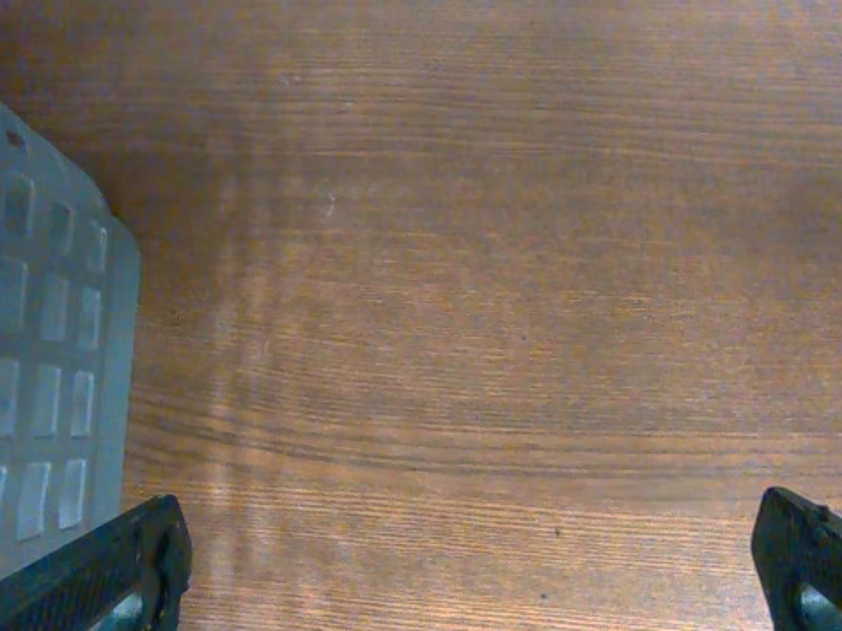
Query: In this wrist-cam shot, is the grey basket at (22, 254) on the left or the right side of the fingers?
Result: Left.
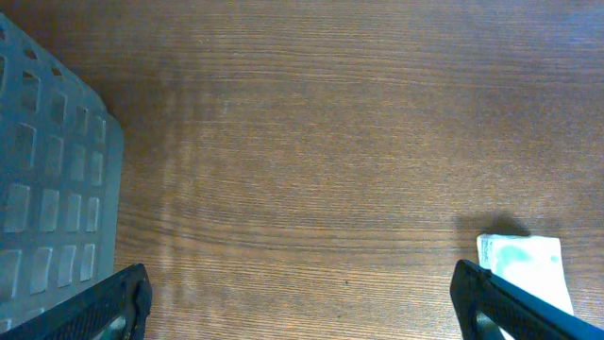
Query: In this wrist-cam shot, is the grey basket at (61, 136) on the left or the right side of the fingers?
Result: Left.
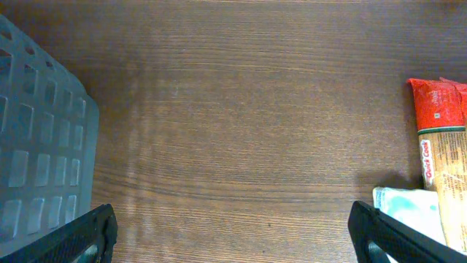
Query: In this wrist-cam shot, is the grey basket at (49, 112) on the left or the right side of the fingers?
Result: Left.
